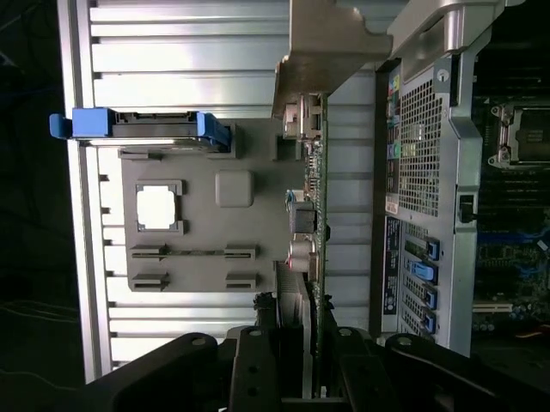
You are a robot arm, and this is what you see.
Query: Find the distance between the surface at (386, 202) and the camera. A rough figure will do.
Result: Looks like 39 centimetres.
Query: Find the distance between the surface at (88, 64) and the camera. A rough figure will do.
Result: Looks like 39 centimetres.
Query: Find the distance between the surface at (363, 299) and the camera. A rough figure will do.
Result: Looks like 42 centimetres.
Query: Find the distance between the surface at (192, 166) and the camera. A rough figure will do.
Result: Looks like 40 centimetres.
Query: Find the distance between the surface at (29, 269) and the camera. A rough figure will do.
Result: Looks like 132 centimetres.
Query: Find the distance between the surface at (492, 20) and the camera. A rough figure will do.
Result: Looks like 23 centimetres.
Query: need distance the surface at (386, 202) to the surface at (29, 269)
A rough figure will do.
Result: About 146 centimetres, straight-line.
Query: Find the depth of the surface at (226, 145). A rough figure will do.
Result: Approximately 34 centimetres.
